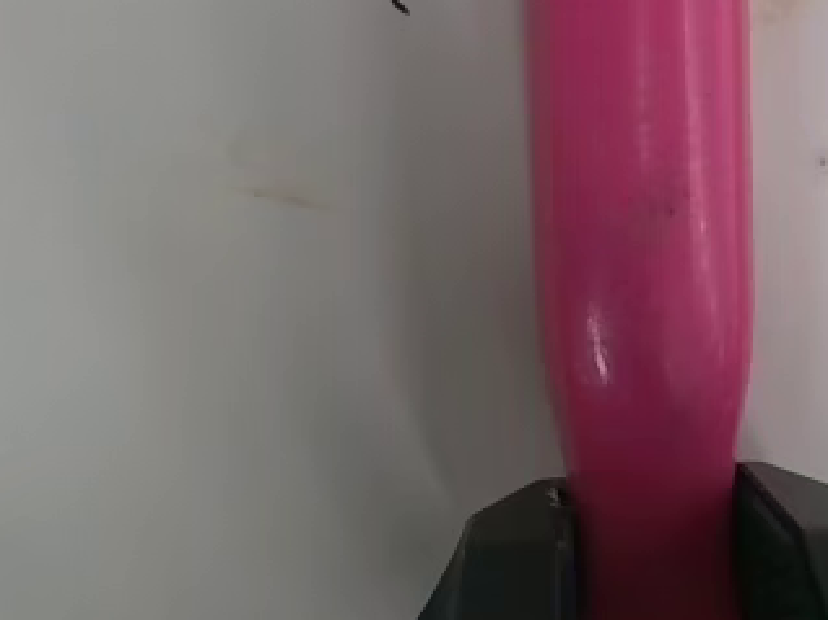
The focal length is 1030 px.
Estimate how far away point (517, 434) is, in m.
0.103
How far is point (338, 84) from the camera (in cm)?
10.2
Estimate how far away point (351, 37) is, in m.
0.101
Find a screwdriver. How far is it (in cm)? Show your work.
Location: (634, 169)
Edge pixels: (555, 406), (739, 399)
Apparent span = √((739 − 555)² + (406 − 399)²) = 184 px
Real span ≈ 1.6 cm
Depth = focal length × real span / apparent span = 1030 × 1.6 / 184 = 9.0 cm
